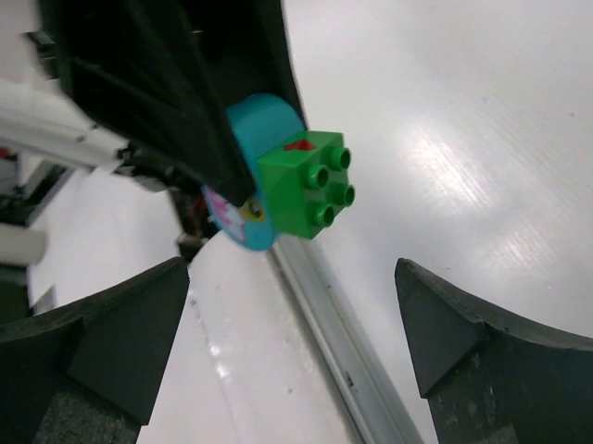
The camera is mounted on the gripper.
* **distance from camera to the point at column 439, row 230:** 0.367 m
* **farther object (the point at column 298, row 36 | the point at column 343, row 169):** the point at column 298, row 36
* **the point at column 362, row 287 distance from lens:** 0.400 m
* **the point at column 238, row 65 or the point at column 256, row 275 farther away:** the point at column 256, row 275
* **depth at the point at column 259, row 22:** 0.140 m
